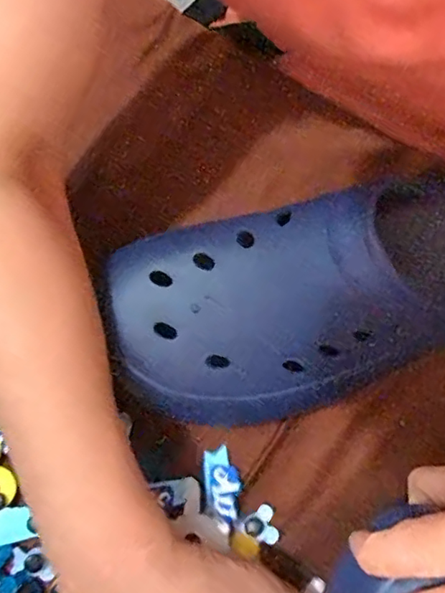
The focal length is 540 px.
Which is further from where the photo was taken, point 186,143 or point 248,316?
point 186,143

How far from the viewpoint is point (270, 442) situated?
1.121ft

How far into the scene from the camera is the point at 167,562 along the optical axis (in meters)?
0.264

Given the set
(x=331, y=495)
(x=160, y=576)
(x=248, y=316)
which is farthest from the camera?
(x=331, y=495)

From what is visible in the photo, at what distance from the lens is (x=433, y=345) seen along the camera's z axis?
1.111ft

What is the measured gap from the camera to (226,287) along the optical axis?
0.289 meters

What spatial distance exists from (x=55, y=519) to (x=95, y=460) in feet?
0.093

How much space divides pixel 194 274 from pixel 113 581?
0.143 meters

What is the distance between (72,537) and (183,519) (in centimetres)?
9.6

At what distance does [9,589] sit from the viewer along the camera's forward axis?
0.336m

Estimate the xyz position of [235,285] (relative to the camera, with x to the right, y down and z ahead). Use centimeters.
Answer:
(0.8, -0.7, 29.0)

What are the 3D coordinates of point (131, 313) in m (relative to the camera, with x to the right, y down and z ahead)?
(-0.048, 0.008, 0.293)

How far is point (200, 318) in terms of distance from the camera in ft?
0.945

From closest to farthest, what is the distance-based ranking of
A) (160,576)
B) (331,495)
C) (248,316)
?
1. (160,576)
2. (248,316)
3. (331,495)

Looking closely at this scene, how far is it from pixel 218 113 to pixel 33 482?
247mm

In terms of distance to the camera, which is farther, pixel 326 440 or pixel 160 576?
pixel 326 440

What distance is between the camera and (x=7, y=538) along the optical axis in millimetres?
342

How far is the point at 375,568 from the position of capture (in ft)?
0.771

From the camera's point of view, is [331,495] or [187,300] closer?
[187,300]

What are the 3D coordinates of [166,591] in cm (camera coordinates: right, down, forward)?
(-2.5, 13.1, 26.0)

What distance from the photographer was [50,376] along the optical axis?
0.255m

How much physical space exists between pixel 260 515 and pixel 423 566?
0.410 feet

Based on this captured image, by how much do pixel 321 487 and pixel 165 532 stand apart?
0.110m
